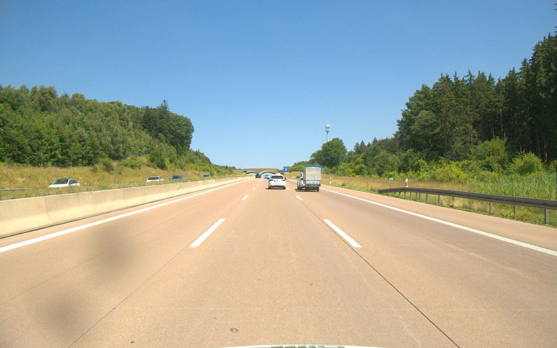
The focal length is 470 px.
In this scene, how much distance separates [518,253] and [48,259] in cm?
876

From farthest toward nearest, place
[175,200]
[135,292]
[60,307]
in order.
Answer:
[175,200]
[135,292]
[60,307]

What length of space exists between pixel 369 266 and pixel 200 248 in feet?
11.6

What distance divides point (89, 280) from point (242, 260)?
2.55 metres

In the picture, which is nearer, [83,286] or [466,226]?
[83,286]

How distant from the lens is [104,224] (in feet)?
44.5

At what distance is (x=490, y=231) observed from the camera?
1260 cm

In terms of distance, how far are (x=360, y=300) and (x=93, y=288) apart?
3495 mm

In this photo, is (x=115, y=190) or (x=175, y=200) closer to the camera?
(x=115, y=190)

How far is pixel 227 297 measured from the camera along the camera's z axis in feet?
18.9

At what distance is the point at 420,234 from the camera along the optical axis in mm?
11933

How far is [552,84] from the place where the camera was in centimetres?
7475

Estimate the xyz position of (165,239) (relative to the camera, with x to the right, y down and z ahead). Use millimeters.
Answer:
(-2697, 1495, 10723)

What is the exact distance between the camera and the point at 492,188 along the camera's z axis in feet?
76.1

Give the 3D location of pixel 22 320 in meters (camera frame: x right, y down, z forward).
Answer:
(-2.69, 1.47, 4.84)

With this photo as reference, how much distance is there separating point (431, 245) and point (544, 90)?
254 ft

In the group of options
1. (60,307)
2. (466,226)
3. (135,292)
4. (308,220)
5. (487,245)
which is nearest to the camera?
(60,307)

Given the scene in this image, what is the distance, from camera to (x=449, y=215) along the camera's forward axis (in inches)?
684

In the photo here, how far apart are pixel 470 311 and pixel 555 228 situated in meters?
10.0

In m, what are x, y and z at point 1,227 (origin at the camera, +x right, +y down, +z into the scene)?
(-6.56, 1.24, 10.91)

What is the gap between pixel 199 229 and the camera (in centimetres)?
1252

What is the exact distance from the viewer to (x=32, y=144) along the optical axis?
75460 millimetres

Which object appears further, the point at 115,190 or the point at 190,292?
the point at 115,190
